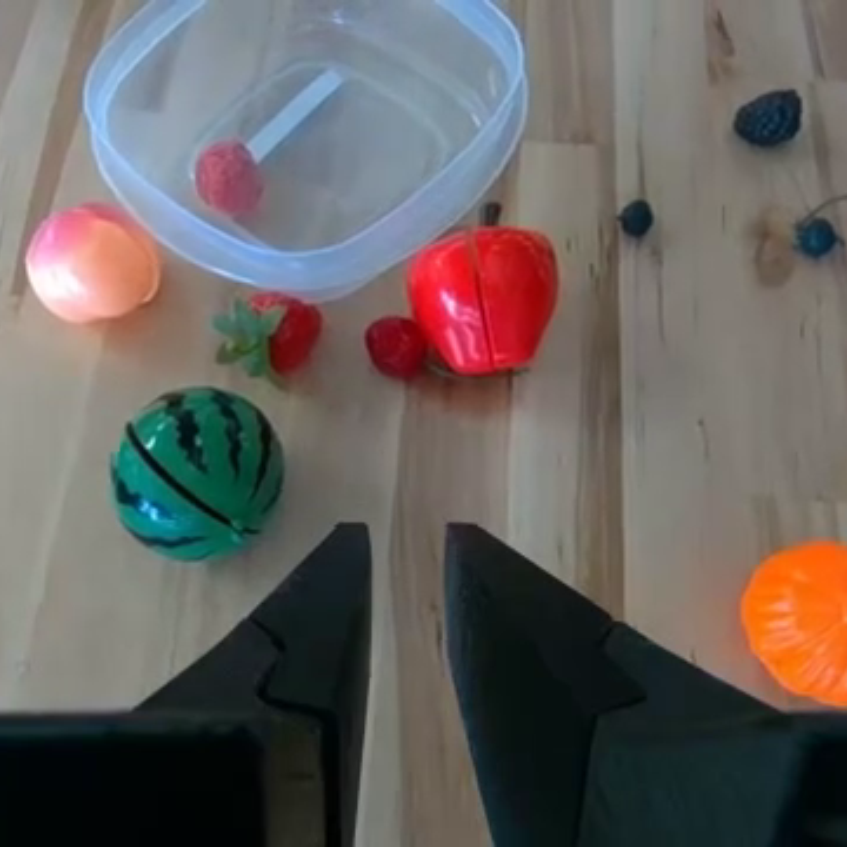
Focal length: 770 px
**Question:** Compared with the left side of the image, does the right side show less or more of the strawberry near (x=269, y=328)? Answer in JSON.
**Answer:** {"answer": "less"}

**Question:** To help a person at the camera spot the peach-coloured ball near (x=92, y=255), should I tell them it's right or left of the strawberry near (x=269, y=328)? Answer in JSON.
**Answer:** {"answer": "left"}

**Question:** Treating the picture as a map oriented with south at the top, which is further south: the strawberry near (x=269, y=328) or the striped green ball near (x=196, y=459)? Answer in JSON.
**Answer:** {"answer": "the strawberry"}

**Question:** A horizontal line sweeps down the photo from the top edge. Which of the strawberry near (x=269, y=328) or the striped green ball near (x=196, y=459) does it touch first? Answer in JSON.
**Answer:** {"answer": "the strawberry"}

